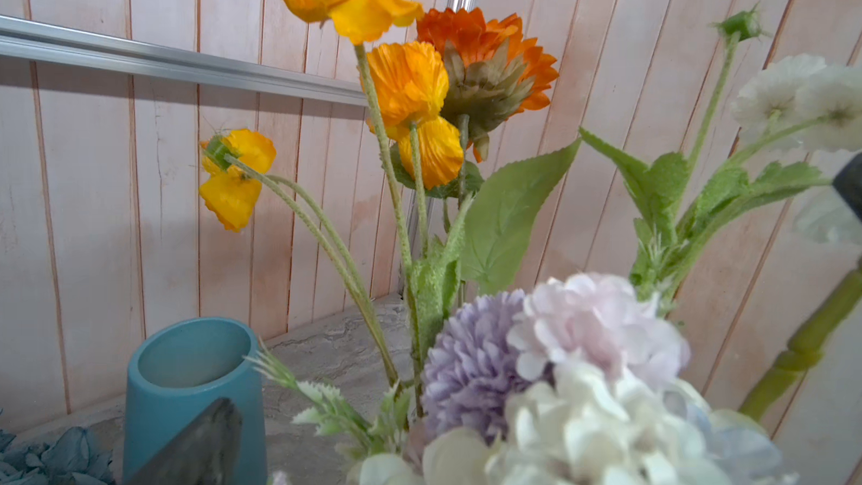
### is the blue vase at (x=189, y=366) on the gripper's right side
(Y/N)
N

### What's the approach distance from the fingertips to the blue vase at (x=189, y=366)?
0.124 metres

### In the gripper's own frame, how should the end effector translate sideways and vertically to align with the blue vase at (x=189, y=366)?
0.154 metres left, 0.125 metres down

